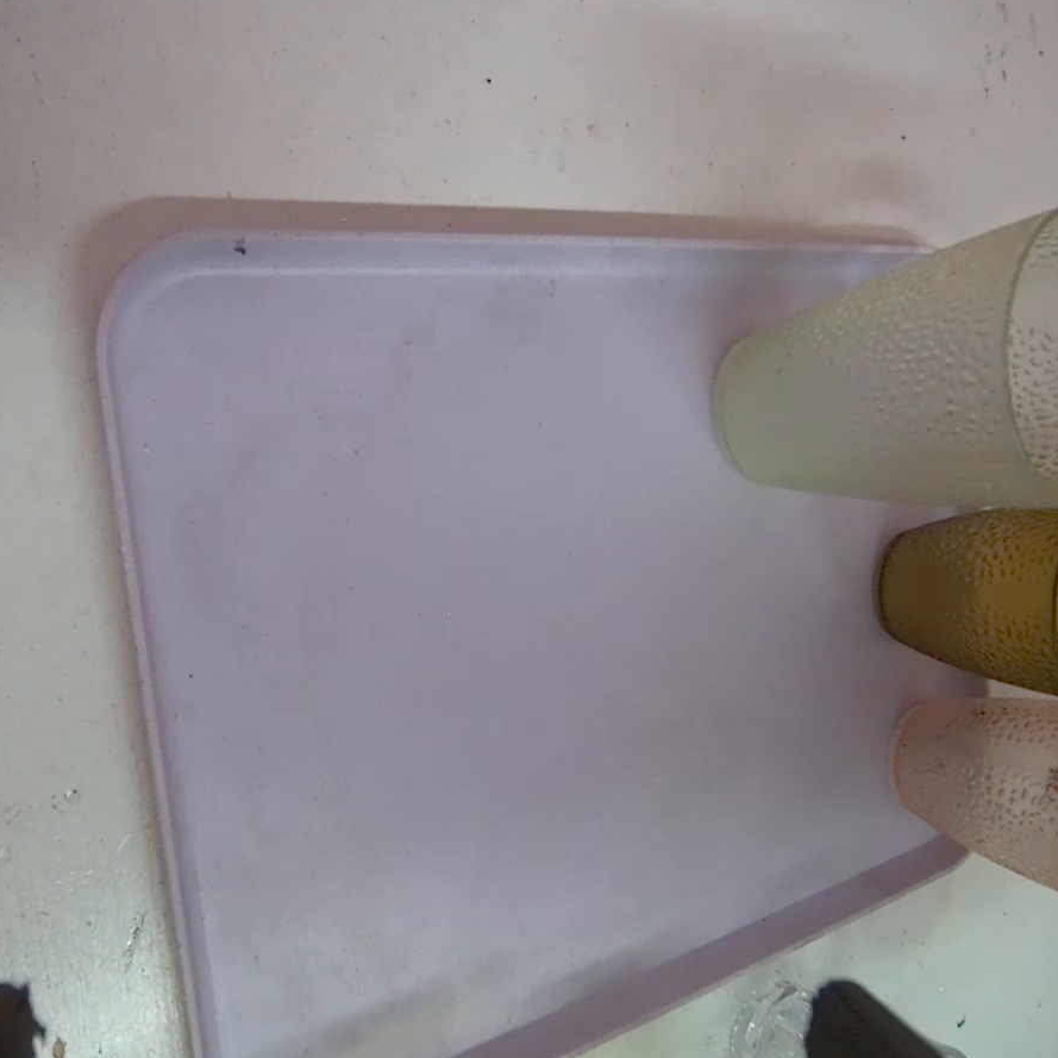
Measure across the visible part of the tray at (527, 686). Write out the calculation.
True size ≈ 27.4 cm
Opposite edges: (500, 238), (608, 1034)
Size in the image = √((608 − 500)² + (1034 − 238)²) = 803 px
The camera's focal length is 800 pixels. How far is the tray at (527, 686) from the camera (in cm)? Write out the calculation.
Distance = focal length × true size / size in the image = 800 × 27.4 / 803 = 27.3 cm
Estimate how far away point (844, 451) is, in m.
0.271
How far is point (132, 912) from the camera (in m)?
0.235
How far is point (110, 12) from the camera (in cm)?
21.9
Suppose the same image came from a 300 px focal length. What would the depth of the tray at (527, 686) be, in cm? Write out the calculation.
Distance = focal length × true size / size in the image = 300 × 27.4 / 803 = 10.2 cm
